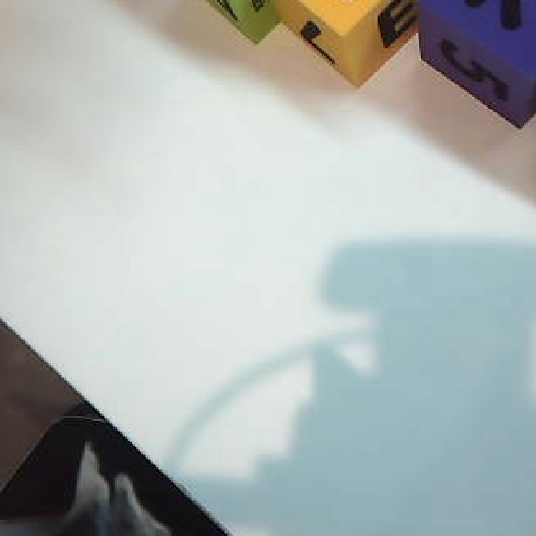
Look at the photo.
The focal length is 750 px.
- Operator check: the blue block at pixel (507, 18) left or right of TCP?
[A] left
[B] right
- B
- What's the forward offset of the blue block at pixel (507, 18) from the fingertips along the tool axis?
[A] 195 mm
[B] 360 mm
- A
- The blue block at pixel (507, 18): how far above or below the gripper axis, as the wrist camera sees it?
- Up: 4 mm.
